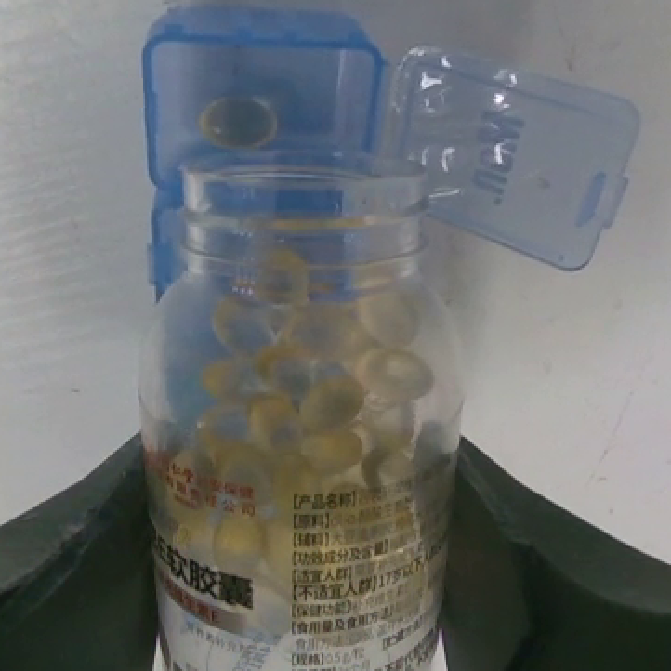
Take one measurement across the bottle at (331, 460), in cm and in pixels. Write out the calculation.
True size ≈ 4.6 cm
Edge pixels: (145, 460), (452, 460)
Size in pixels = 452 - 145 = 307 px
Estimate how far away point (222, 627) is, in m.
0.104
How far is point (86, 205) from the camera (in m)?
0.149
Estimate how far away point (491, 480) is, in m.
0.108
